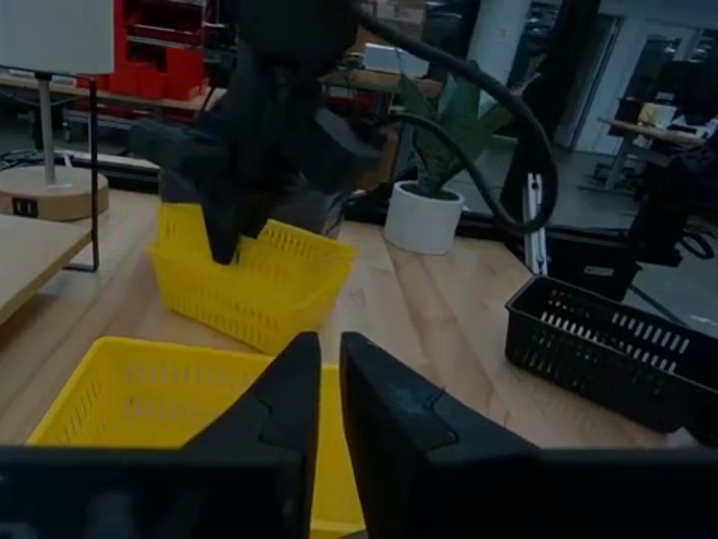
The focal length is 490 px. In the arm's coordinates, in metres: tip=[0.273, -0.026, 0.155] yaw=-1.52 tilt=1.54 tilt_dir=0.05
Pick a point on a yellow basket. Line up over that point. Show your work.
Yellow basket: pixel (261, 298)
Spot straight below the gripper: below the image
Offset right in the image: about -0.020 m
Offset up in the image: about 0.254 m
Image right, in the arm's axes = (cos(yaw), sin(yaw)) = (cos(-1.52), sin(-1.52)) = (0.051, -0.999)
Image up, in the arm's axes = (-sin(yaw), cos(yaw)) = (0.999, 0.051)
Move = offset right * image right + offset up * image up = -0.020 * (0.051, -0.999) + 0.254 * (0.999, 0.051) = (0.253, 0.033) m
New position = tip + move = (0.273, -0.026) + (0.253, 0.033) = (0.526, 0.007) m
Distance to move = sqrt(0.253^2 + 0.033^2) = 0.255 m
Already lined up (within 0.02 m)? 0.255 >= 0.02, so no
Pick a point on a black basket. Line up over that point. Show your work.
Black basket: pixel (639, 364)
Spot straight below the gripper: below the image
Offset right in the image: about 0.271 m
Offset up in the image: about 0.219 m
Image right, in the arm's axes = (cos(yaw), sin(yaw)) = (cos(-1.52), sin(-1.52)) = (0.051, -0.999)
Image up, in the arm's axes = (-sin(yaw), cos(yaw)) = (0.999, 0.051)
Move = offset right * image right + offset up * image up = 0.271 * (0.051, -0.999) + 0.219 * (0.999, 0.051) = (0.233, -0.260) m
New position = tip + move = (0.273, -0.026) + (0.233, -0.260) = (0.506, -0.286) m
Distance to move = sqrt(0.233^2 + (-0.260)^2) = 0.349 m
Already lined up (within 0.02 m)? 0.349 >= 0.02, so no
